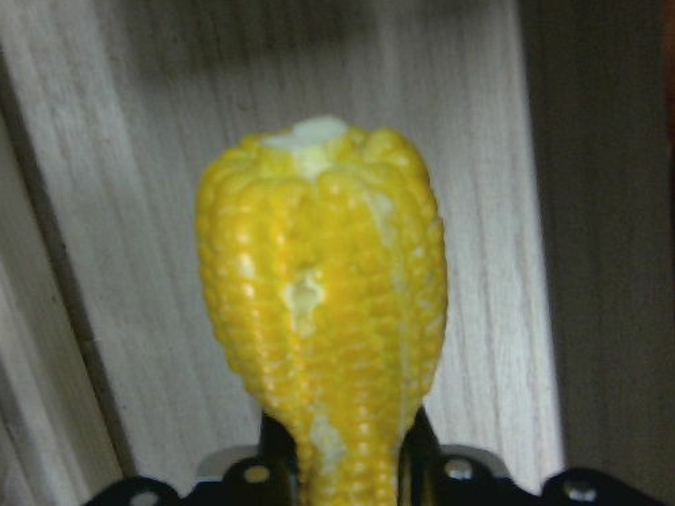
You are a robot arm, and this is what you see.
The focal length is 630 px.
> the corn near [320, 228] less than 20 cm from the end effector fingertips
Yes.
